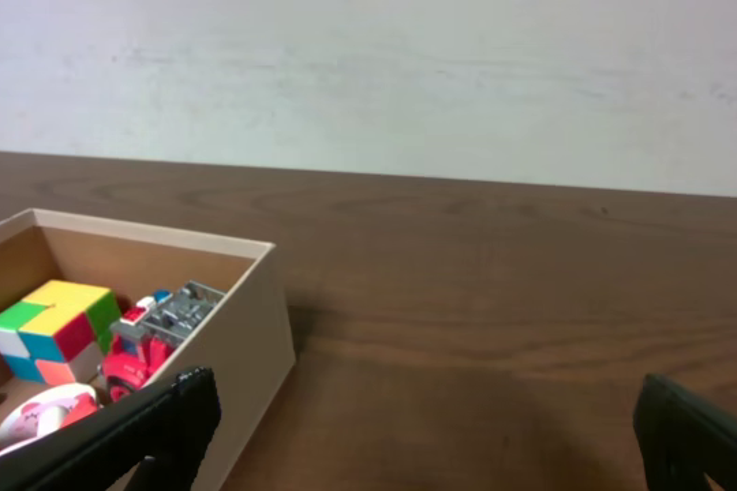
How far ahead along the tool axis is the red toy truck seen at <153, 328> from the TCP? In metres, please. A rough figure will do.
0.13 m

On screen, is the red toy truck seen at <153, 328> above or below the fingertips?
above

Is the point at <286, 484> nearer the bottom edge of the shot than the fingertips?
yes

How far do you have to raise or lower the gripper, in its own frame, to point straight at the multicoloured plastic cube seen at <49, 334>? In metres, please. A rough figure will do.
0.09 m down

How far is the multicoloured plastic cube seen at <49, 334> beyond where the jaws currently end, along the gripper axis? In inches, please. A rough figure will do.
6 in

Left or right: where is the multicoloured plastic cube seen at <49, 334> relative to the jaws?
left

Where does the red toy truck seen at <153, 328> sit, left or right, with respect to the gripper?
left

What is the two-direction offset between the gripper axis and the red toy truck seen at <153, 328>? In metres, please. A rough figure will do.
0.15 m left, then 0.07 m down

